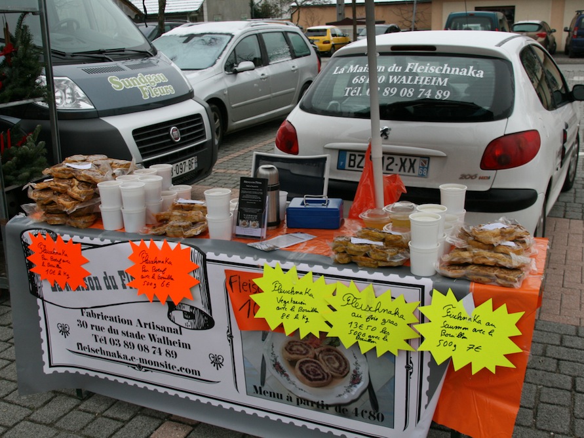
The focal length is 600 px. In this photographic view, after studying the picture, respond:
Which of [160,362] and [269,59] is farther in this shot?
[269,59]

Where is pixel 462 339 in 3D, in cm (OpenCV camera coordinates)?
(60, 42, 212)

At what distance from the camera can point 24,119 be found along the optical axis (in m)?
4.57

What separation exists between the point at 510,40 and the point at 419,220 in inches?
110

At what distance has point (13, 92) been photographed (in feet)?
12.2

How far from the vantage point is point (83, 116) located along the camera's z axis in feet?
15.6

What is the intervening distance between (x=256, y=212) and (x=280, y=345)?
22.8 inches

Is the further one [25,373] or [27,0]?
[27,0]

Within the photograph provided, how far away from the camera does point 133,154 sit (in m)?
4.99

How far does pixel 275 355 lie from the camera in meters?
2.50

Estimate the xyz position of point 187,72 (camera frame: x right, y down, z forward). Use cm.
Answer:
(-151, -211, 869)

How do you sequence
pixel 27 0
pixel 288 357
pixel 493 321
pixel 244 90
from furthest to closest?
pixel 244 90 > pixel 27 0 > pixel 288 357 > pixel 493 321

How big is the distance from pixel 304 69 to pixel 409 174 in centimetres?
746

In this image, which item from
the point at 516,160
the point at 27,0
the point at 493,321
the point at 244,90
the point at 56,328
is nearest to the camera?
the point at 493,321

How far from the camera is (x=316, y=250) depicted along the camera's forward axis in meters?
2.49

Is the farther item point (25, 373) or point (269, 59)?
point (269, 59)

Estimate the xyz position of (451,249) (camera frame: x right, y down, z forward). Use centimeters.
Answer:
(63, 12, 240)

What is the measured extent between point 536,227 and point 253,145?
600cm

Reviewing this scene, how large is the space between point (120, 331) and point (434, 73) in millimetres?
2594

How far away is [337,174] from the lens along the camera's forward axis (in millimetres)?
4145

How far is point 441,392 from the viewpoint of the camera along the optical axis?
2.27 m

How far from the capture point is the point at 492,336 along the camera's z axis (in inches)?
82.1

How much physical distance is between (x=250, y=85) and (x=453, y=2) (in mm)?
31917
